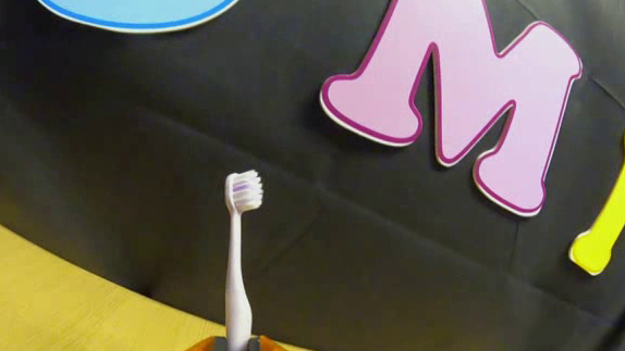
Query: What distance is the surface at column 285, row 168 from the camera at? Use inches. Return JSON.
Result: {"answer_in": 14}
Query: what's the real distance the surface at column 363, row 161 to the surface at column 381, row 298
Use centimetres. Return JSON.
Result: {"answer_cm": 20}
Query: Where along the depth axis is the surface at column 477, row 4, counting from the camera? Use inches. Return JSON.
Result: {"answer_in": 14}
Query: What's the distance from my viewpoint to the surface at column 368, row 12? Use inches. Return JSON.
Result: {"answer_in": 13}
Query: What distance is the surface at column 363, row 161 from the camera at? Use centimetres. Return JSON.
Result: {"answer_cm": 37}
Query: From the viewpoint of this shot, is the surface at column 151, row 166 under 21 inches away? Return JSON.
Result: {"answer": true}
